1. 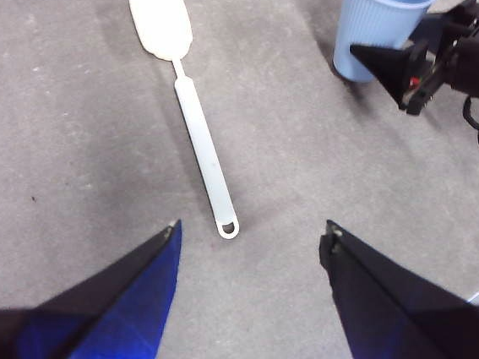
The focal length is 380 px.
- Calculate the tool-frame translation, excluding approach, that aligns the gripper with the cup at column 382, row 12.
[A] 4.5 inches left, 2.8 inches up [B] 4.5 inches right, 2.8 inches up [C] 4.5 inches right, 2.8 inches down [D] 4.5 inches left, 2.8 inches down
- B
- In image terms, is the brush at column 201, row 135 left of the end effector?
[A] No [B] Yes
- B
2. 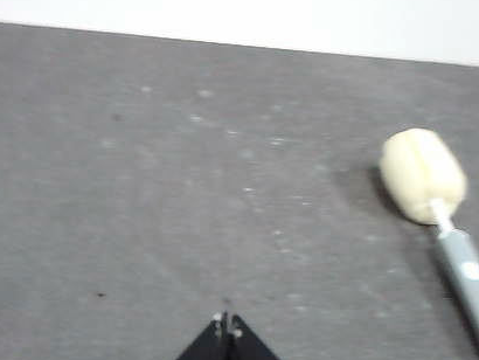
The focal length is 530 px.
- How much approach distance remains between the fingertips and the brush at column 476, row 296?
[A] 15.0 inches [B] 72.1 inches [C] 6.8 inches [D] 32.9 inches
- C
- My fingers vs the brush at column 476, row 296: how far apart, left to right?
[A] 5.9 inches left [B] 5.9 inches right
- B
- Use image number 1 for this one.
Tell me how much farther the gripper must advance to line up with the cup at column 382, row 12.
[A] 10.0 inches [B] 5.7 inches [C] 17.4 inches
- A
